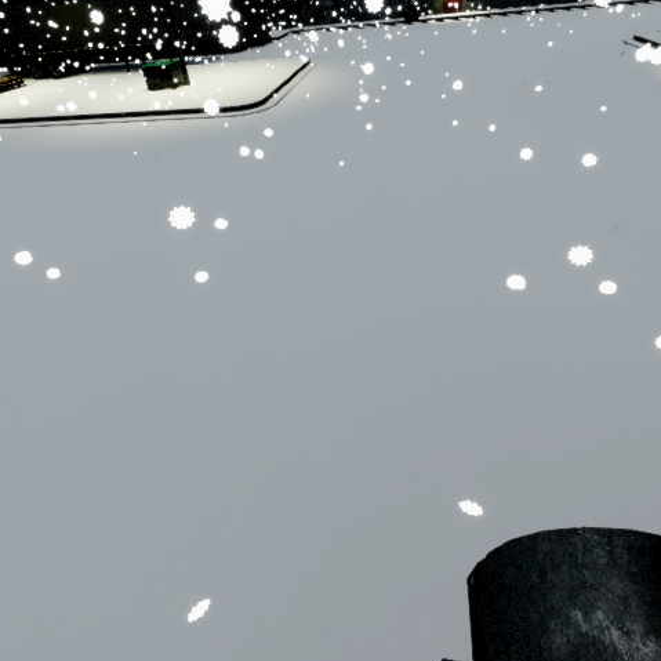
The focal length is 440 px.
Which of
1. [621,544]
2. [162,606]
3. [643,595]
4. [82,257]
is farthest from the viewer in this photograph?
[82,257]

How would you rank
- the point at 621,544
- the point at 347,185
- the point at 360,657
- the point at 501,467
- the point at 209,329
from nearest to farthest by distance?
the point at 621,544
the point at 360,657
the point at 501,467
the point at 209,329
the point at 347,185

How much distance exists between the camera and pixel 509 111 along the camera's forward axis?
12874mm

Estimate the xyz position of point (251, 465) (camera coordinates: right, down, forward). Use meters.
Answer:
(-0.77, 1.29, 4.39)

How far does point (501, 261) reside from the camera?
676cm

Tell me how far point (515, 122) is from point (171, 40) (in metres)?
22.0

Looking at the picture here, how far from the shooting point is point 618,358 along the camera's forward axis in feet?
16.7

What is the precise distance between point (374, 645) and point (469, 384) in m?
2.64

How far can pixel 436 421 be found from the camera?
463 cm

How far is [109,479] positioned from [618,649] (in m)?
4.36

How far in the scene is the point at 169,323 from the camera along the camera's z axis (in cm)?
621

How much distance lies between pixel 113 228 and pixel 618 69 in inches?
717

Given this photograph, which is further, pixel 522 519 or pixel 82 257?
pixel 82 257

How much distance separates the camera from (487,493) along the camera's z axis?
13.2 feet

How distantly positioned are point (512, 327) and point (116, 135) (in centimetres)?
1463

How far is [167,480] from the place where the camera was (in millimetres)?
4326

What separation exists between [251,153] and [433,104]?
6.67 metres

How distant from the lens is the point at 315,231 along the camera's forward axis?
7995mm

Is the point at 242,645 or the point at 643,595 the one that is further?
the point at 242,645

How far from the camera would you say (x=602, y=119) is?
38.0 ft

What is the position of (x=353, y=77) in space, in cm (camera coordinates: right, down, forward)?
(103, -1120, 1870)

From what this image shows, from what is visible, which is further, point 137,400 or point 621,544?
point 137,400

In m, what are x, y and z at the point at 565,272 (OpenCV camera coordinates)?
(3.39, -0.86, 6.44)
